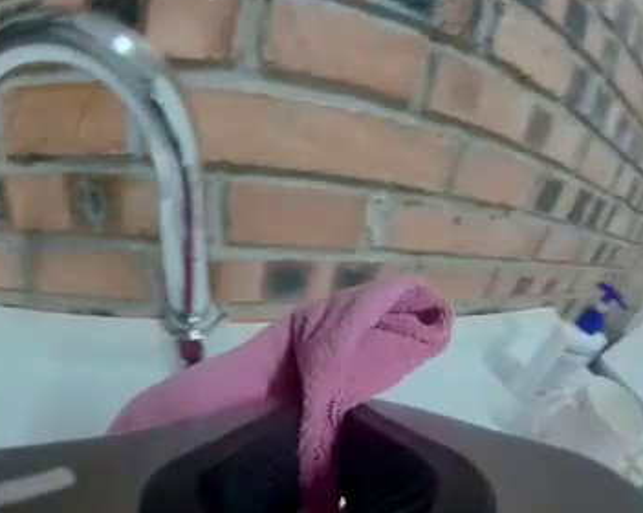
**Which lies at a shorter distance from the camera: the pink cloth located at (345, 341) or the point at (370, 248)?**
the pink cloth located at (345, 341)

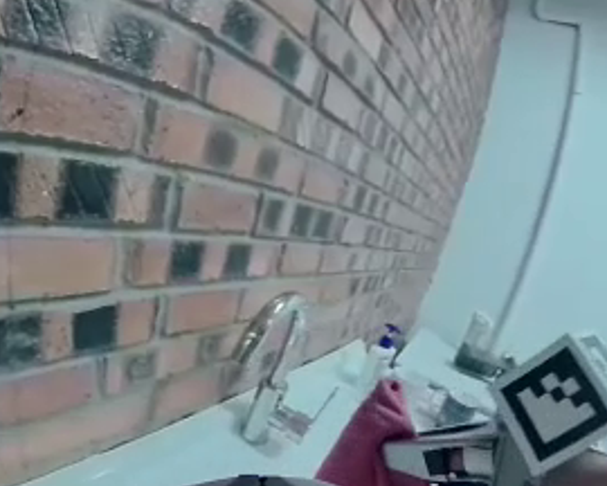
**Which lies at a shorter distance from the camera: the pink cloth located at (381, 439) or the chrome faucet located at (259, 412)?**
the pink cloth

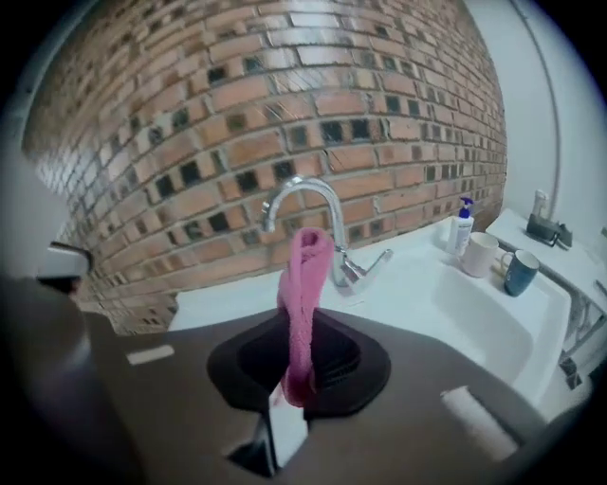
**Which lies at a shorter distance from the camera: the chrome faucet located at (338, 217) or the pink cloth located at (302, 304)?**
the pink cloth

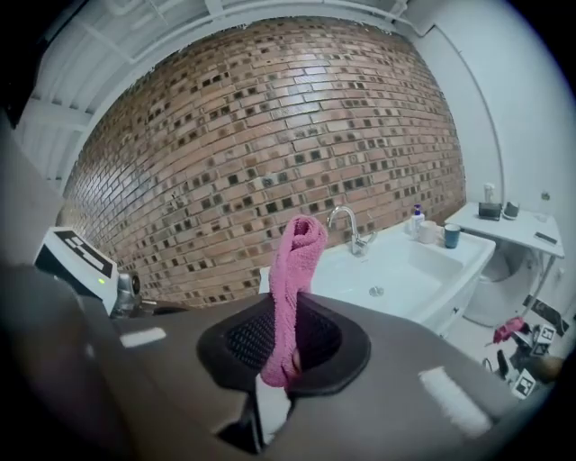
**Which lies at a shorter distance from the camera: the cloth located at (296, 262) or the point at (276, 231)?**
the cloth located at (296, 262)

